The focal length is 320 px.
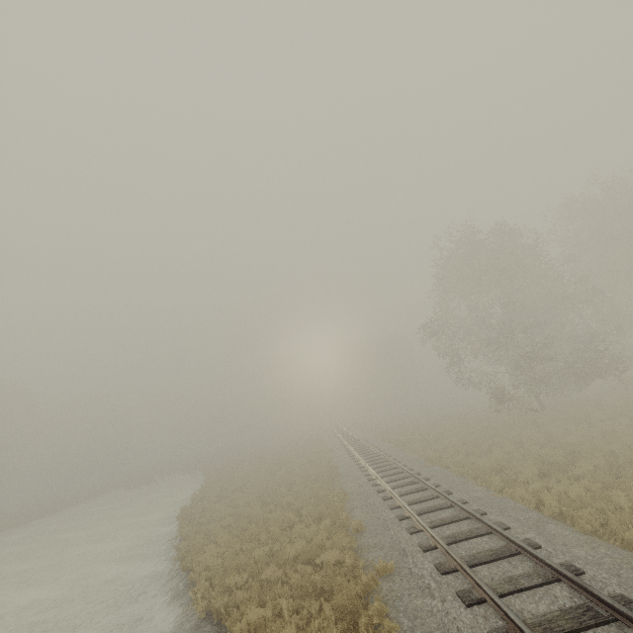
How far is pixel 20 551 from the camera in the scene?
2398 cm

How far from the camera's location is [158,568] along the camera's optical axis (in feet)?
44.8

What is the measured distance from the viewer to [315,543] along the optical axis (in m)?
11.1

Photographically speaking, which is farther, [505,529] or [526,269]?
[526,269]

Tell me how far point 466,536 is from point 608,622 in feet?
12.5

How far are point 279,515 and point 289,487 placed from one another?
5.88 m

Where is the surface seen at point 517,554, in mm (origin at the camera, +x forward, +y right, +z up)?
(7398, 4705, -5560)

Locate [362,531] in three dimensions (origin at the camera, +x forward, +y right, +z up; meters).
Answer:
(11.13, 1.62, -7.57)

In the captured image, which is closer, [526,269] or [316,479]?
[316,479]

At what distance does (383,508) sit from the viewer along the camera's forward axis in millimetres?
12336

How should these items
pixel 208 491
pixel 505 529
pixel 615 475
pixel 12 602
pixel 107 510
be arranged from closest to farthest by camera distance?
pixel 505 529 < pixel 615 475 < pixel 12 602 < pixel 208 491 < pixel 107 510

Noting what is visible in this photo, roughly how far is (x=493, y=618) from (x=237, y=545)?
9.94 meters

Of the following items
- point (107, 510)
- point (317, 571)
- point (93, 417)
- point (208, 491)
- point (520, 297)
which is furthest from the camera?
point (93, 417)

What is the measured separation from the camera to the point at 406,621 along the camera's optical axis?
634 cm

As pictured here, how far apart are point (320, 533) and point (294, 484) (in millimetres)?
10570

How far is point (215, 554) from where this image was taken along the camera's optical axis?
12.2 m

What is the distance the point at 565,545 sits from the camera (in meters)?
7.62

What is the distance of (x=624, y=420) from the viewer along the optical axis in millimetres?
17719

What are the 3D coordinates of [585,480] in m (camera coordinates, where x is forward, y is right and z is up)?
(11.36, 9.64, -5.87)

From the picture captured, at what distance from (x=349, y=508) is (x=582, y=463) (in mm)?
9636

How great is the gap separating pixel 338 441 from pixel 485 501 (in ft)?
87.8
